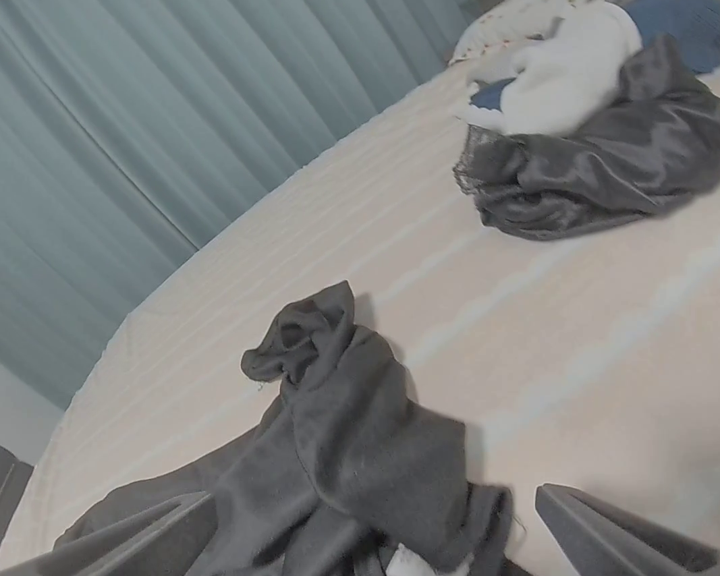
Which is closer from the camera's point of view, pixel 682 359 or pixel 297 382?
pixel 682 359

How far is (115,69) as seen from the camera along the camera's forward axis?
1.114 metres

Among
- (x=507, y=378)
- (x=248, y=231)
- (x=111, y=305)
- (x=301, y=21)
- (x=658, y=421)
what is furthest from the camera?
(x=111, y=305)

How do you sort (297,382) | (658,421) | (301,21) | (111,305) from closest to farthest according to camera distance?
(658,421)
(297,382)
(301,21)
(111,305)

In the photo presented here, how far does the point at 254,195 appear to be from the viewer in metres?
1.475

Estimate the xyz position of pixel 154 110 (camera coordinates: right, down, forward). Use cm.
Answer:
(-82.9, -73.3, 122.8)

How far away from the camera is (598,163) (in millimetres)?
189

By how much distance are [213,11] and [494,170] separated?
144.8 centimetres

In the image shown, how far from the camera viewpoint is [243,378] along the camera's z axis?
0.322 metres

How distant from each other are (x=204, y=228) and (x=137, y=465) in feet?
4.411

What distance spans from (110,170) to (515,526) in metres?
1.760

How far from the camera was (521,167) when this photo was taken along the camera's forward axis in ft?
0.746

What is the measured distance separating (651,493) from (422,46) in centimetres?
163.4

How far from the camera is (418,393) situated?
0.631 feet

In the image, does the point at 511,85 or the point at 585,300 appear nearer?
the point at 585,300

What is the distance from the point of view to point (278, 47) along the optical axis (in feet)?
3.940

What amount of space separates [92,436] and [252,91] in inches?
50.77

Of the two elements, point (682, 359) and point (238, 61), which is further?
point (238, 61)

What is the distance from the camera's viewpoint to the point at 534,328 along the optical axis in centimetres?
17.8

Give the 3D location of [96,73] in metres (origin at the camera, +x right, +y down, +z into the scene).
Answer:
(-1.063, -0.892, 1.101)

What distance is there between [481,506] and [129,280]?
187.4 centimetres

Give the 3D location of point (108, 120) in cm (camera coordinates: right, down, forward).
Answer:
(-104.0, -71.6, 120.2)

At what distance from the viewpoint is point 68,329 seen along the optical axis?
5.318ft
